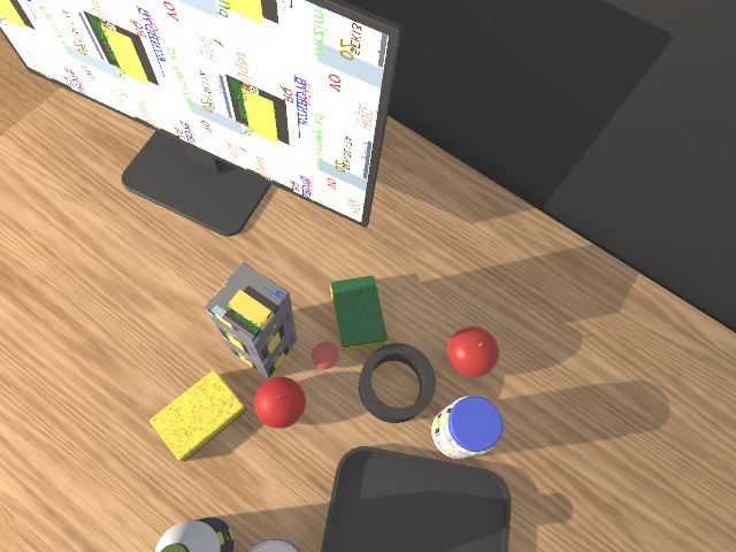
The estimated depth of the ball near (x=324, y=355) from the camera is 76 centimetres.
From the sponge near (x=358, y=313) to the jar near (x=467, y=428) it is 23 centimetres.
The z-distance from the camera to the jar near (x=467, y=428) is 67 centimetres.
From where the picture was taken, the sponge near (x=358, y=313) is about 80 centimetres away.
The image puts point (x=427, y=504) at a depth of 73 centimetres.
Measured from the camera, point (x=227, y=170) is 90 centimetres away.
